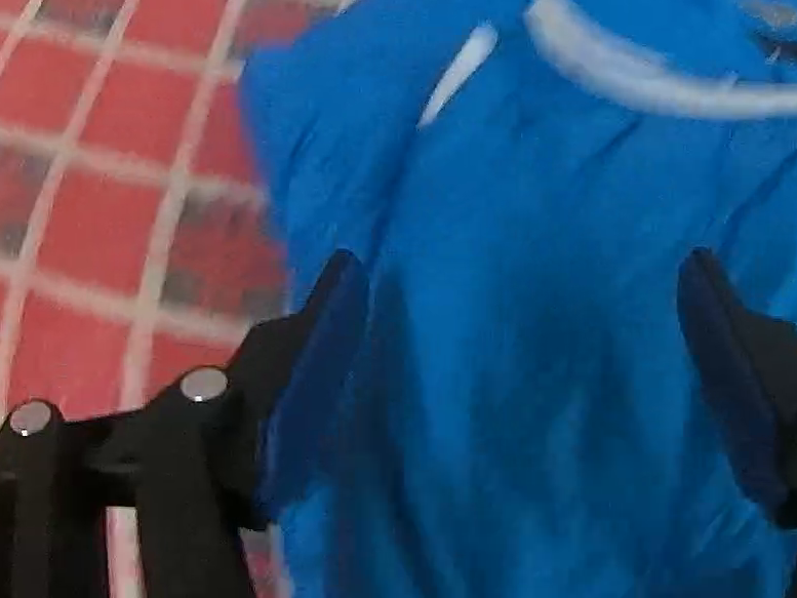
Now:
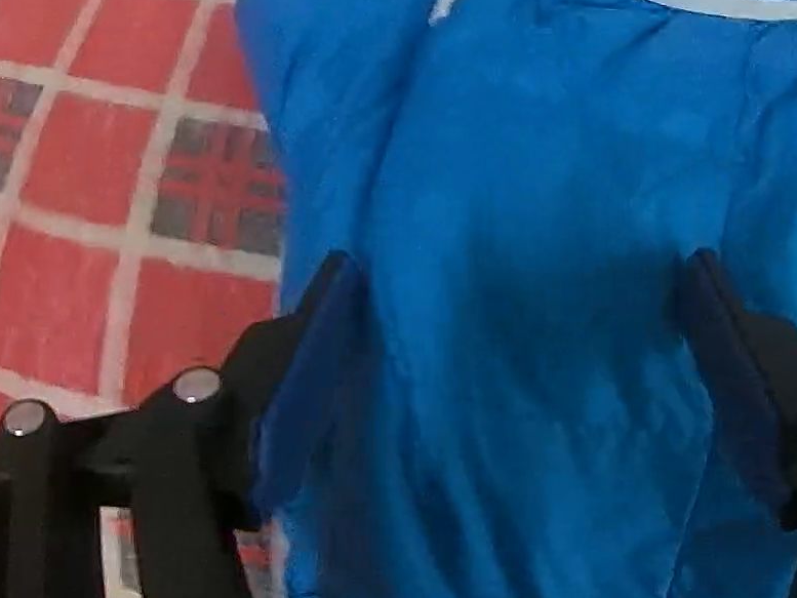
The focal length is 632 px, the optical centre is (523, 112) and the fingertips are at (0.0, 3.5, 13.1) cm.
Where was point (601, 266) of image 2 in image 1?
[578, 361]
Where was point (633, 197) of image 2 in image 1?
[609, 292]
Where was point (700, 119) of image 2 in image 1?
[675, 218]
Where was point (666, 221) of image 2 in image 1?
[634, 312]
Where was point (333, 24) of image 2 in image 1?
[331, 116]
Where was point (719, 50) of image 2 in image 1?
[694, 150]
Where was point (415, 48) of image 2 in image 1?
[409, 143]
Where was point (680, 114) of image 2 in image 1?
[657, 213]
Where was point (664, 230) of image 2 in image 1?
[632, 320]
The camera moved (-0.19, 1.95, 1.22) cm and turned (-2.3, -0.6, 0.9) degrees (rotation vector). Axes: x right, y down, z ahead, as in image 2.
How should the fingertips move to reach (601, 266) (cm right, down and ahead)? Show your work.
Same point in image 1: (578, 361)
Lens distortion: too large to triangulate
Depth ≈ 13.0 cm
Right of the camera = (x − centre x) × depth / focal length = (601 − 523) × 13.0 / 632 = 1.6 cm
Down from the camera = (y − centre y) × depth / focal length = (266 − 112) × 13.0 / 632 = 3.2 cm
Offset = (right, down, depth) − fingertips = (1.6, 3.2, 13.0) − (0.0, 3.5, 13.1) = (1.6, -0.3, -0.1) cm
Between the fingers? yes
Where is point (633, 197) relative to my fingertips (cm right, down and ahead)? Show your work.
Same point in image 1: (609, 292)
Lens distortion: too large to triangulate
Depth ≈ 13.9 cm
Right of the camera = (x − centre x) × depth / focal length = (633 − 523) × 13.9 / 632 = 2.4 cm
Down from the camera = (y − centre y) × depth / focal length = (197 − 112) × 13.9 / 632 = 1.9 cm
Offset = (right, down, depth) − fingertips = (2.4, 1.9, 13.9) − (0.0, 3.5, 13.1) = (2.4, -1.6, 0.8) cm
Between the fingers? maybe
